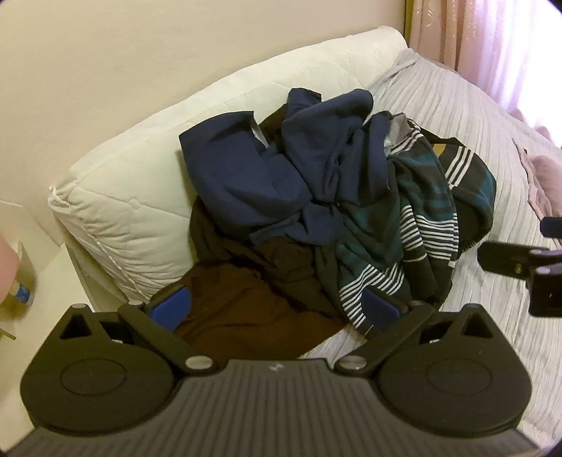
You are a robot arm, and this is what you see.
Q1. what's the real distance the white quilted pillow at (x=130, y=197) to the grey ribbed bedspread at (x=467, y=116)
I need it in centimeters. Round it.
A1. About 89cm

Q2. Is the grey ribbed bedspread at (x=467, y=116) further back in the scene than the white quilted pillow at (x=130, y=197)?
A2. Yep

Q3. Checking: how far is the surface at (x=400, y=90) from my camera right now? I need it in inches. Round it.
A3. About 28in

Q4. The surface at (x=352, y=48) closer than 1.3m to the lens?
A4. Yep

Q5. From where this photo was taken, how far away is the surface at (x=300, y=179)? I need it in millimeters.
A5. About 446mm

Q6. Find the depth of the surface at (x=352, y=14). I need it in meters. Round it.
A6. About 0.81m

